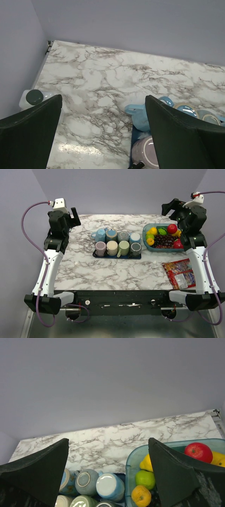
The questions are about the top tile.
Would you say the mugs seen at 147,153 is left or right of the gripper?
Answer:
Right
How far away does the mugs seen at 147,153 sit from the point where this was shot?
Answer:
0.379 m
